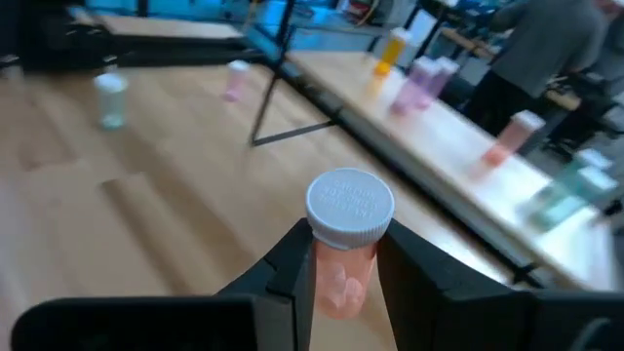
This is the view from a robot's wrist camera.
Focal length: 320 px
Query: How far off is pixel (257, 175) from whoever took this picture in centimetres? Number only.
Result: 42.3
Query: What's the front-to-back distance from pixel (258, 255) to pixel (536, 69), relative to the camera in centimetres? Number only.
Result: 198.5
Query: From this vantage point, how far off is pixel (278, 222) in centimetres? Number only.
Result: 37.5
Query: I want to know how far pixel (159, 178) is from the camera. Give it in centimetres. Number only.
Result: 35.3
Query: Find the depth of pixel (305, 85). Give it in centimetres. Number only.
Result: 65.5
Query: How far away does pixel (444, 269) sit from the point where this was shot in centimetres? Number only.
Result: 6.7
